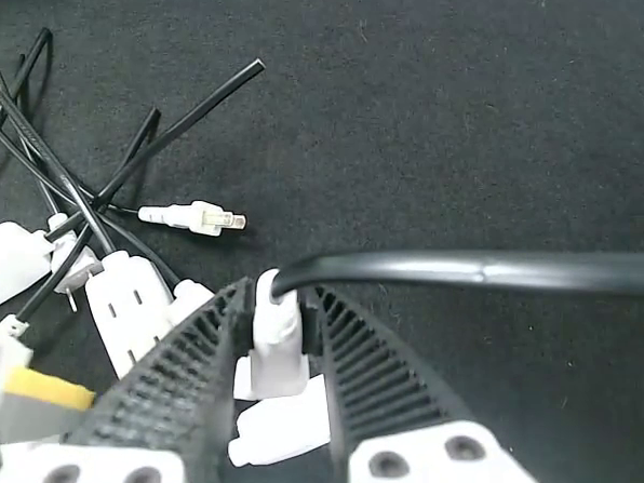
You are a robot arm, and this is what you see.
Operator: which of the loose plug at pixel 195,217 and the white plug at pixel 277,349 does the camera see from farther away
Robot: the loose plug
Operator: Depth ordering question: the surface at 506,110 in front of the surface at 353,325 relative to the camera? (yes/no)
Robot: no
Operator: Depth to the socket block at pixel 136,306, please.
Robot: ~0.203 m
Operator: Relative to the camera, is the surface at 628,185 farther off than the surface at 134,50? (yes/no)
Robot: no
Operator: Work out how far the surface at 116,284 is from the camera's viewpoint.
Robot: ~0.207 m
Operator: Do you think the surface at 107,407 or the surface at 76,303 is closer to the camera?
Robot: the surface at 107,407
Operator: Distance between the loose plug at pixel 195,217 and the socket block at pixel 136,306 please
Robot: ~0.046 m
